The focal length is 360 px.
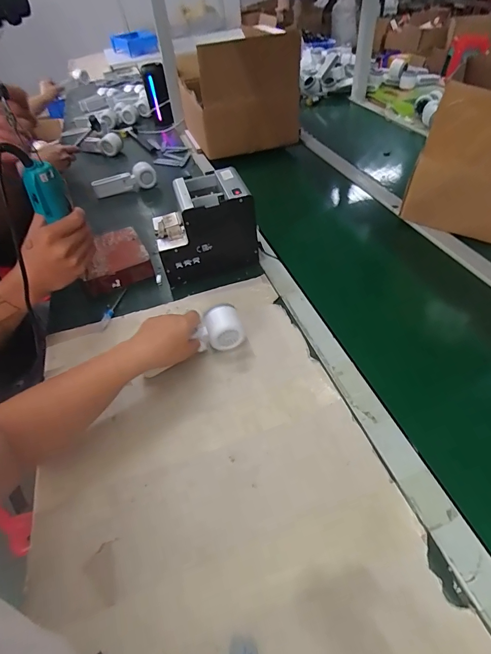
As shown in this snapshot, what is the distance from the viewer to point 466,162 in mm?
633

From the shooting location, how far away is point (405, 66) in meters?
1.419

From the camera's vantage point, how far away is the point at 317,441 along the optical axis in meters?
0.454

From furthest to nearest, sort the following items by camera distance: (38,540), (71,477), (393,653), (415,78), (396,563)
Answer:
1. (415,78)
2. (71,477)
3. (38,540)
4. (396,563)
5. (393,653)

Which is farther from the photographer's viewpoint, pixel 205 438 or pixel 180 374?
pixel 180 374

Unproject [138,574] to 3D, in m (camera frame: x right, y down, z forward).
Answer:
(-0.112, 0.258, 0.376)

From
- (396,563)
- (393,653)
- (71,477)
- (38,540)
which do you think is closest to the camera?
(393,653)

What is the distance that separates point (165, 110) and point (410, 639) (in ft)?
5.015

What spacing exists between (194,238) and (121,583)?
19.61 inches

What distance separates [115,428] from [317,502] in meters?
0.277

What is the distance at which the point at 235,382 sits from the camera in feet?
1.739

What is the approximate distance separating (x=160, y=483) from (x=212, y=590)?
0.417ft

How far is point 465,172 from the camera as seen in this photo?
646 millimetres

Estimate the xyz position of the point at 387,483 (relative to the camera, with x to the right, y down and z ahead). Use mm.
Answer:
(161, 178, 409)

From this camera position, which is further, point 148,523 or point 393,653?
point 148,523

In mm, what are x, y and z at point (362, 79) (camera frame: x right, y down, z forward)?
(428, -901, 1319)

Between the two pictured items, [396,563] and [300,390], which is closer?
[396,563]

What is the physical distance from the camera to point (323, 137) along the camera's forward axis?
1.478 m

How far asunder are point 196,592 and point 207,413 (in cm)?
20.2

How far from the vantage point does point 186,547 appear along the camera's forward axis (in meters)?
0.395

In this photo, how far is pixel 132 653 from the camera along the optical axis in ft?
1.073

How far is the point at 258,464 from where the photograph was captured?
0.446 meters

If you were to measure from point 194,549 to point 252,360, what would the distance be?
0.839ft
